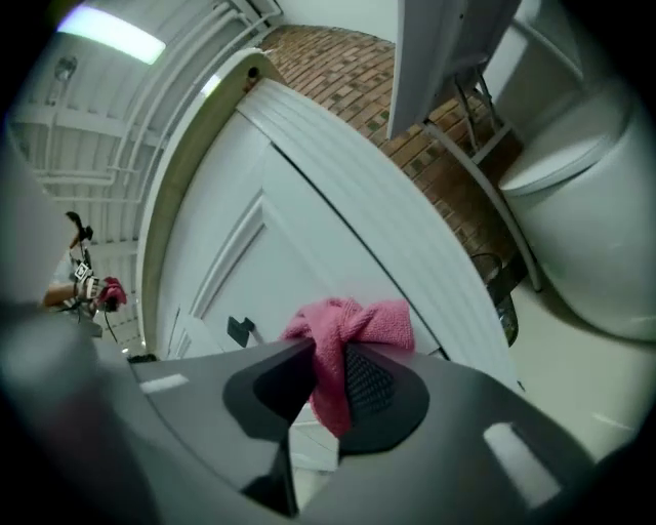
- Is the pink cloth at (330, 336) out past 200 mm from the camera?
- No.
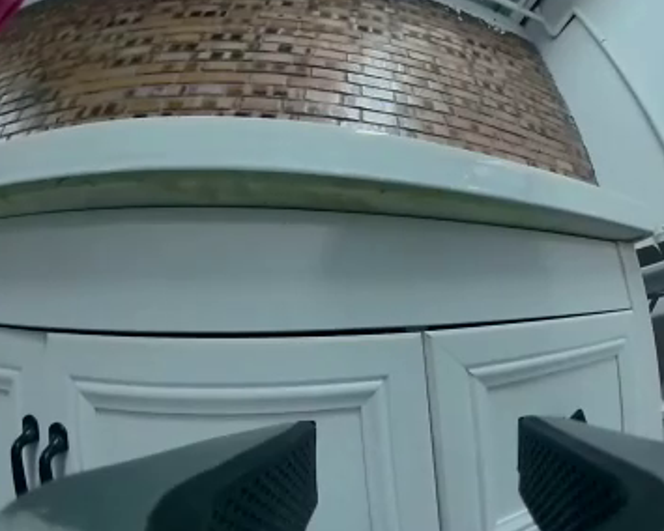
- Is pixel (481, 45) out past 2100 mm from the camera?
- No.
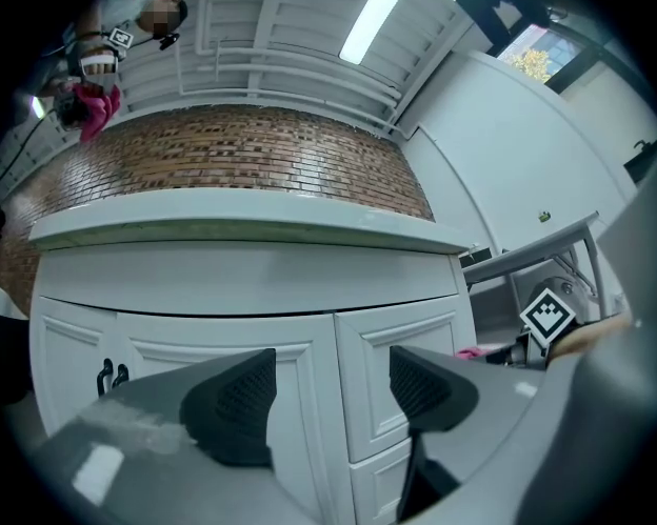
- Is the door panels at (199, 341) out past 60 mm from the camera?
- Yes.
